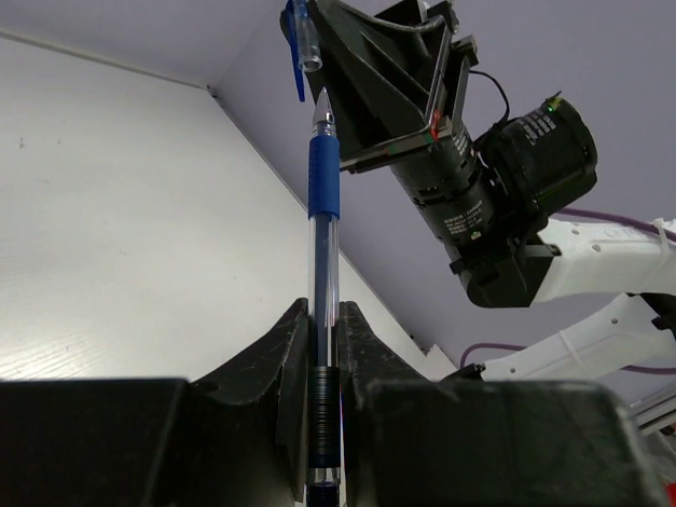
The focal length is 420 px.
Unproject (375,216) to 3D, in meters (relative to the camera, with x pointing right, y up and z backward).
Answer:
(0.075, 0.074, -0.843)

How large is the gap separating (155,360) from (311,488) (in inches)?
12.97

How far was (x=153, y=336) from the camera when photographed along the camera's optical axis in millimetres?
401

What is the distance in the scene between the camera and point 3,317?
0.319m

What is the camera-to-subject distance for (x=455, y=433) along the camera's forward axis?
1.23 inches

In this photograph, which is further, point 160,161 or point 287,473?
point 160,161

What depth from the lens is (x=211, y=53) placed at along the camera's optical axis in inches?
33.69

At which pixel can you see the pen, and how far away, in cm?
(323,180), 13.5 cm

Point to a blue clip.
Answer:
(298, 77)

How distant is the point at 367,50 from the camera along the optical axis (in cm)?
20.5

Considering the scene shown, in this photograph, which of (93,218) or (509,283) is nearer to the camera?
(509,283)

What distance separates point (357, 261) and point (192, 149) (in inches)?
15.08

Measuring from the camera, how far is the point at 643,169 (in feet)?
2.120

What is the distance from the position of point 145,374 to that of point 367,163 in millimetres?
275

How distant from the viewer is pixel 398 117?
0.212 metres

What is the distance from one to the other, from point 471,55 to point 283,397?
0.253m

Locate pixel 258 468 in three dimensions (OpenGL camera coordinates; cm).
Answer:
(-1.2, -3.2, -6.1)

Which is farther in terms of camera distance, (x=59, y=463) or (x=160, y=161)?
(x=160, y=161)

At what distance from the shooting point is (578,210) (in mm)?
658
